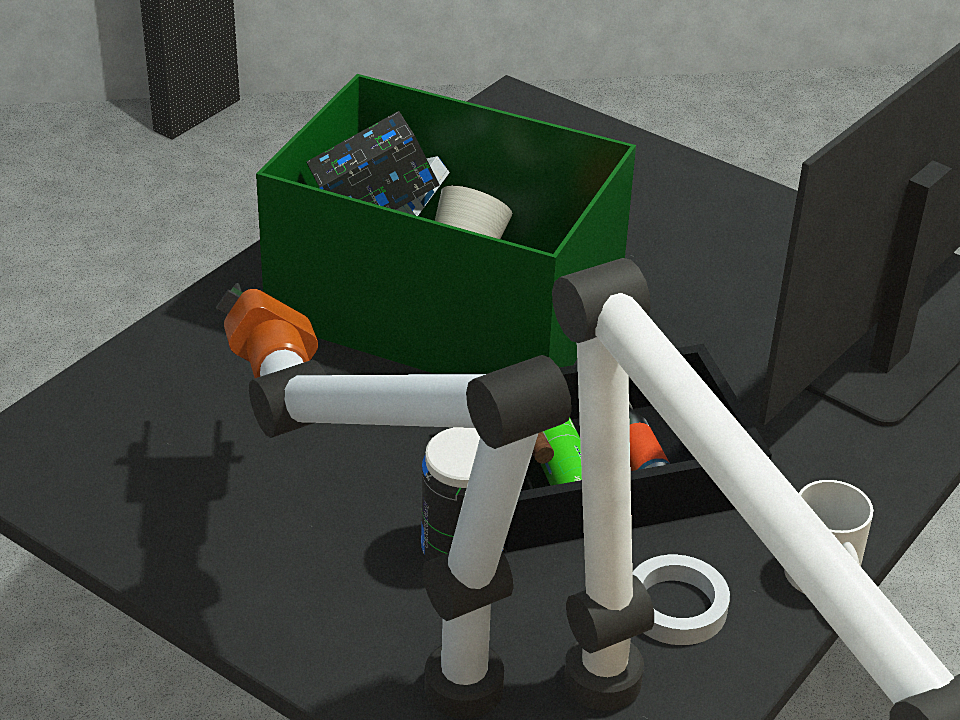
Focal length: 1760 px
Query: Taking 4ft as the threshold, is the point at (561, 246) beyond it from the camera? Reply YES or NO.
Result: YES
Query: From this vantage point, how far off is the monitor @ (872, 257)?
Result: It's about 6.6ft away.
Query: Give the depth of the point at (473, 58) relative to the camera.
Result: Estimated at 13.5ft.
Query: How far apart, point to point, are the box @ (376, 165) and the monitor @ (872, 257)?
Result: roughly 1.9ft
